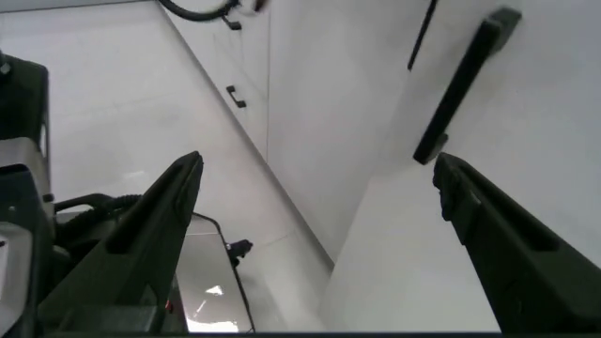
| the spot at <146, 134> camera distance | 41.9 in |
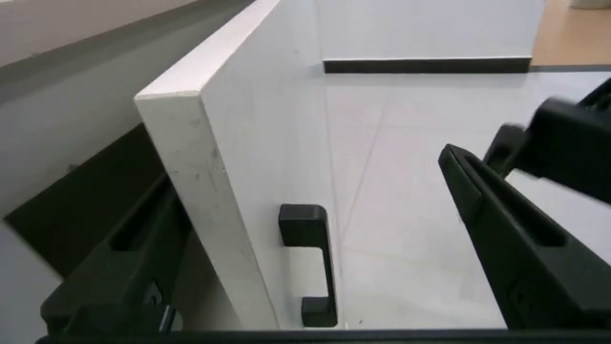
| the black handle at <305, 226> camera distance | 5.3 in |
